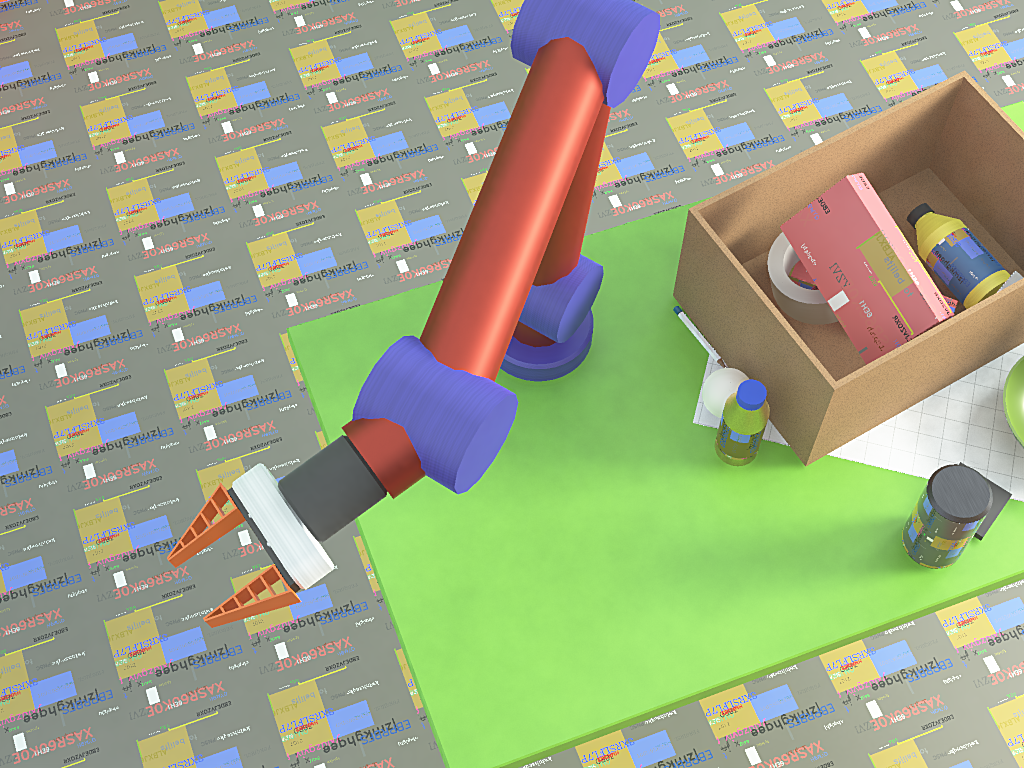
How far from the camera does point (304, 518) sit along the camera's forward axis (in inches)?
51.29

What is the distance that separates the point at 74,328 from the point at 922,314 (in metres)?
1.549

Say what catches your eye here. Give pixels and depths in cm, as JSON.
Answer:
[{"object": "can", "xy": [946, 516], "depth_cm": 160.7}]

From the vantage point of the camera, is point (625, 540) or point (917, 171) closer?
point (625, 540)

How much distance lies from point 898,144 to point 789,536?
0.489 metres

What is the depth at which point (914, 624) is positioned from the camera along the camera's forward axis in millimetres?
2454

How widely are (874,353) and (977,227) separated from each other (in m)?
0.316

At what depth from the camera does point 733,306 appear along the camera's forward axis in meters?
1.741

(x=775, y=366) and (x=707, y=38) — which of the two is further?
(x=707, y=38)

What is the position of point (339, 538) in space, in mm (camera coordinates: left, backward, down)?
(269, -2513, 241)

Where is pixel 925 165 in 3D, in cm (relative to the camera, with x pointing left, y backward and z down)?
(-50.3, -196.0, -26.6)

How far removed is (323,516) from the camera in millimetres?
1307

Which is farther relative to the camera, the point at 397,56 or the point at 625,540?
the point at 397,56

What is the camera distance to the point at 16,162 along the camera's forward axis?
2869mm

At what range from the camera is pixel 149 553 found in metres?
2.496

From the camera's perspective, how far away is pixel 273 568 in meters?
1.302

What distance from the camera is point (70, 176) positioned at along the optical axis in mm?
2855

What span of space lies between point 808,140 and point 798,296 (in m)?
1.215
